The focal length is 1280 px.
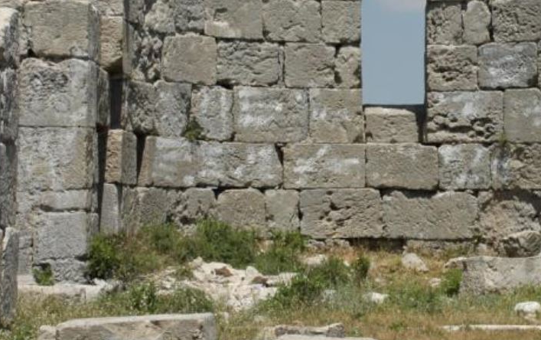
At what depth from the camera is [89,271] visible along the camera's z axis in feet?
46.0

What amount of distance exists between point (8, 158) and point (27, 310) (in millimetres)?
1416

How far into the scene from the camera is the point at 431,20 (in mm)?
16702

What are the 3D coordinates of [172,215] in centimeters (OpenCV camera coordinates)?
(-121, 56, 1603)

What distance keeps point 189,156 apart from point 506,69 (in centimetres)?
425

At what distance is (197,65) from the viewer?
16.3 m

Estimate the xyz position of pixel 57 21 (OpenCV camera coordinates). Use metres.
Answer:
(-2.26, -1.58, 13.74)

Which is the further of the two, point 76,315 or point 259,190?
point 259,190

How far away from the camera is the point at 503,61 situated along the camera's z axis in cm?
1645

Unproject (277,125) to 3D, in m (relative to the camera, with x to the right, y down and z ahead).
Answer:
(0.09, -0.58, 16.62)

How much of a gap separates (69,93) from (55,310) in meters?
3.34

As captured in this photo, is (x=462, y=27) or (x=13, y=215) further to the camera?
(x=462, y=27)

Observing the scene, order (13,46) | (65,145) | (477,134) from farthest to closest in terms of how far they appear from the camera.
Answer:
(477,134) > (65,145) > (13,46)

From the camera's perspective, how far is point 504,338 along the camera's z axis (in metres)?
10.9

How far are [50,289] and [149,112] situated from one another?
402 cm

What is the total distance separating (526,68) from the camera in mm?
16386

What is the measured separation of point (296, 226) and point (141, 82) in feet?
9.13

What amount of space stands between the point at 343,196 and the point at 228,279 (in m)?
2.90

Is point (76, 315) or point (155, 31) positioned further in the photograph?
point (155, 31)

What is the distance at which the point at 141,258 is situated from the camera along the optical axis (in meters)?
14.6

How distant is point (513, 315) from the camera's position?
12.5 m

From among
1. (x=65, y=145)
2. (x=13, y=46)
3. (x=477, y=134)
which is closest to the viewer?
(x=13, y=46)

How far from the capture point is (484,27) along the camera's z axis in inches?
651
